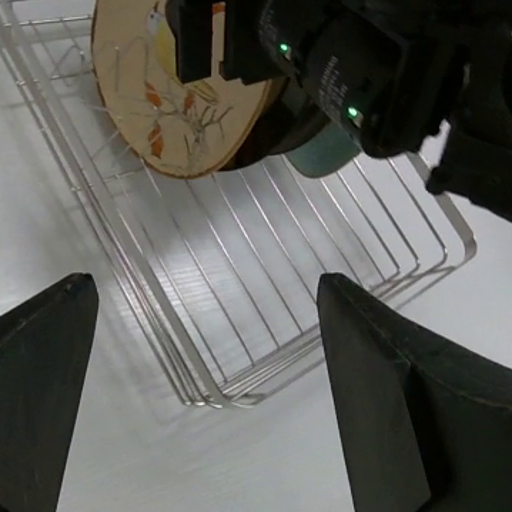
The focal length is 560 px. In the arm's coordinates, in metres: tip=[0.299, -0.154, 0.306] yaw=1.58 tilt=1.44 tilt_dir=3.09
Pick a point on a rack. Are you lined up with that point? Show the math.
Rack: at (237, 285)
Spot straight below the gripper: (38, 447)
Error right in the image: about 0.149 m
Error up in the image: about 0.148 m
Image right, in the arm's axes = (cos(yaw), sin(yaw)) = (cos(1.58), sin(1.58)) = (-0.009, 1.000)
Image up, in the arm's axes = (-sin(yaw), cos(yaw)) = (-1.000, -0.009)
Move = error right * image right + error up * image up = 0.149 * (-0.009, 1.000) + 0.148 * (-1.000, -0.009) = (-0.149, 0.148) m
New position = tip + move = (0.299, -0.154) + (-0.149, 0.148) = (0.150, -0.006) m
Length of the move = sqrt((-0.149)^2 + 0.148^2) = 0.210 m
Lined up (within 0.02 m)? 0.210 >= 0.02, so no
